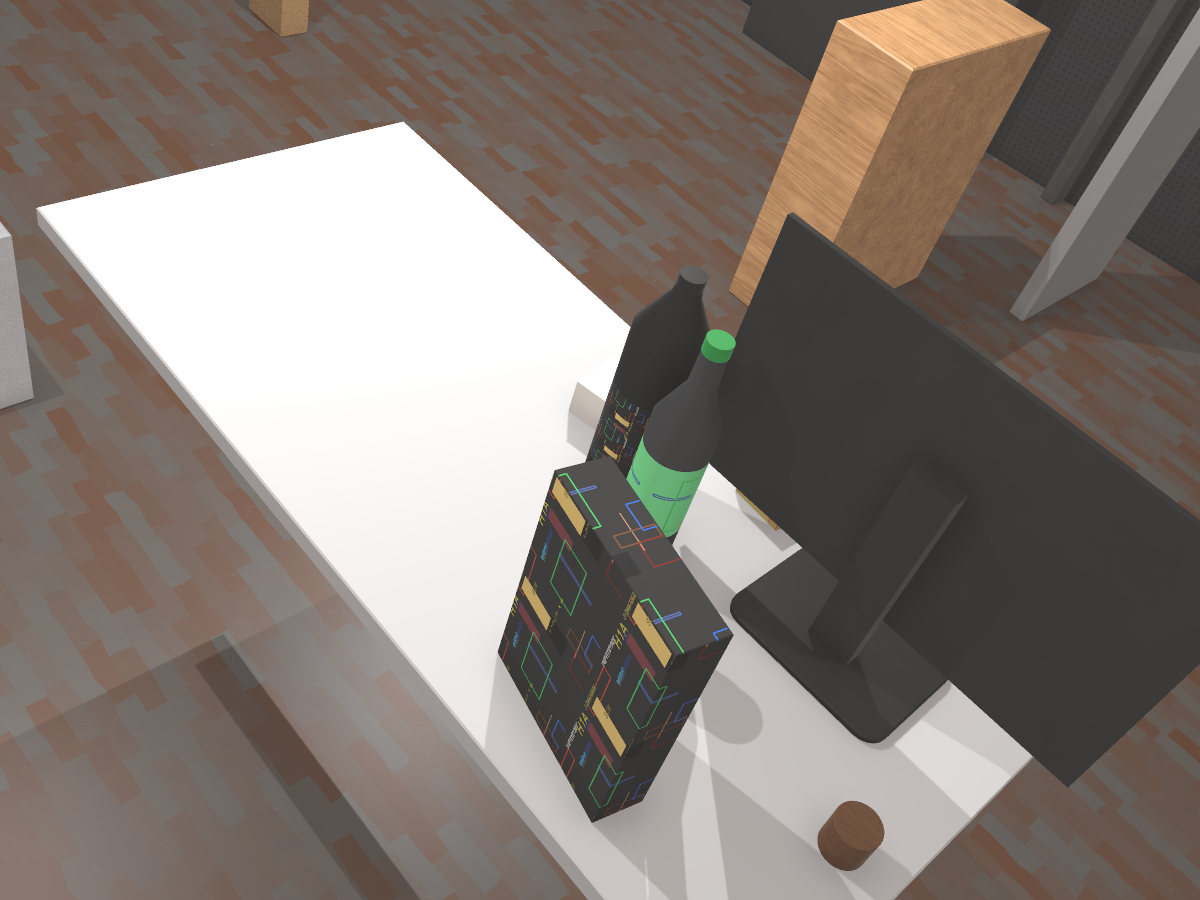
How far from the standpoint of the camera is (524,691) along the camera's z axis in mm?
1163

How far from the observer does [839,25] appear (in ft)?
8.331

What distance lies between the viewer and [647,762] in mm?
1049

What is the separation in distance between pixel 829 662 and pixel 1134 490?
0.405 m

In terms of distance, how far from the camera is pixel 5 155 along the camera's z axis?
2748 mm

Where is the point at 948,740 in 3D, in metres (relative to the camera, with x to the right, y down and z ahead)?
(0.372, 0.310, 1.260)

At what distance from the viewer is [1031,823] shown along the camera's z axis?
214.9 centimetres

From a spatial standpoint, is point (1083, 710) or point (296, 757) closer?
point (1083, 710)

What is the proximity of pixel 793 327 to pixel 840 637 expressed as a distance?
0.341 metres

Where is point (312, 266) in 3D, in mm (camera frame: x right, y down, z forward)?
(-376, -240, 1544)

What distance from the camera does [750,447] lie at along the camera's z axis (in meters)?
1.298

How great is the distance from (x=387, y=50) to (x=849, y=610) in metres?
2.765

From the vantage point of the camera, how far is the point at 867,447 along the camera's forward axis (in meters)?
1.179

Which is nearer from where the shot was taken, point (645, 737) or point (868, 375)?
point (645, 737)

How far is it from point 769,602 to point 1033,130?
303.9cm

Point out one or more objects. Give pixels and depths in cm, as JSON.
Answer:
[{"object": "cylinder", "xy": [850, 835], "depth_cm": 110.2}, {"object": "bottle", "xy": [682, 438], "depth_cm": 119.9}]

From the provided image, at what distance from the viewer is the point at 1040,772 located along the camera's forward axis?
2.234 m

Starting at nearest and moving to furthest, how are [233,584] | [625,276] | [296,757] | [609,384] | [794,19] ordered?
[609,384], [296,757], [233,584], [625,276], [794,19]
